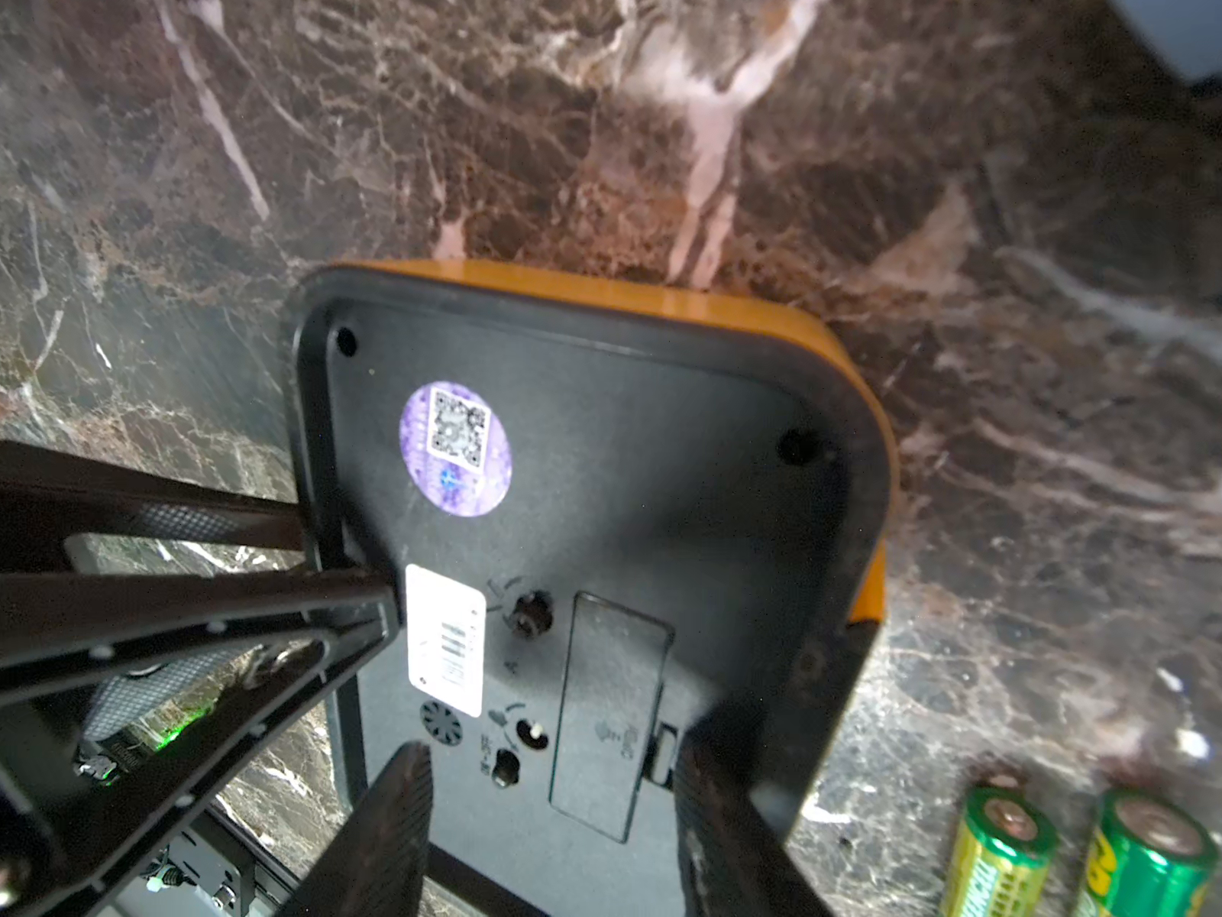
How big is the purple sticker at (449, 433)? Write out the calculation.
Real span ≈ 2.3 cm
Edge pixels: (430, 384), (480, 514)
Span in the image = √((480 − 430)² + (514 − 384)²) = 139 px
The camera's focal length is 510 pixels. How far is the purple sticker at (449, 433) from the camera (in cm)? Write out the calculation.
Depth = focal length × real span ÷ span in the image = 510 × 2.3 ÷ 139 = 8.4 cm
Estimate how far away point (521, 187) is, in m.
0.11
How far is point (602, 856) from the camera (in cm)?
11.2
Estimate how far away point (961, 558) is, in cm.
9.6
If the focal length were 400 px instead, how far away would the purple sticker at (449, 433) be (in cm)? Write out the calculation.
Depth = focal length × real span ÷ span in the image = 400 × 2.3 ÷ 139 = 6.6 cm
